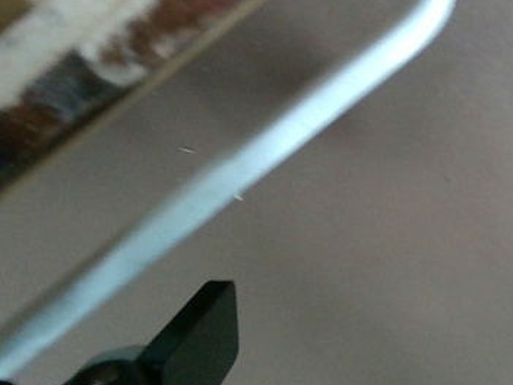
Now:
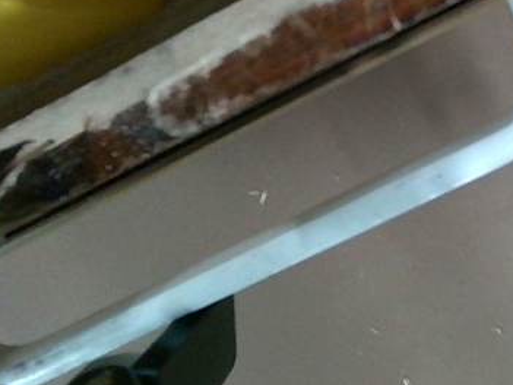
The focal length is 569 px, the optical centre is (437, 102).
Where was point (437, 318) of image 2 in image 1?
[245, 119]
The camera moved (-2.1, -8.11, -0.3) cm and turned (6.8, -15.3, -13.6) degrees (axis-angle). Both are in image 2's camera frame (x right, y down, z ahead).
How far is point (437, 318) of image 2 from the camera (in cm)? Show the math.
In image 1: (245, 119)
Lens distortion: small
Corrected for the turn = (245, 119) rotated by (-6.8, 15.3, 13.6) degrees = (395, 158)
Shift in y = 158 − 318 = -160 px
Pixels from centre = 158 − 102 = 56 px
Depth = (focal length × move down − pixels from centre × move ahead) / shift = (569 × (-8.11) − 56 × (-0.3)) / (-160) = (-4614.59 − (-16.8)) / (-160) = -4597.79 / (-160) = 28.7 cm
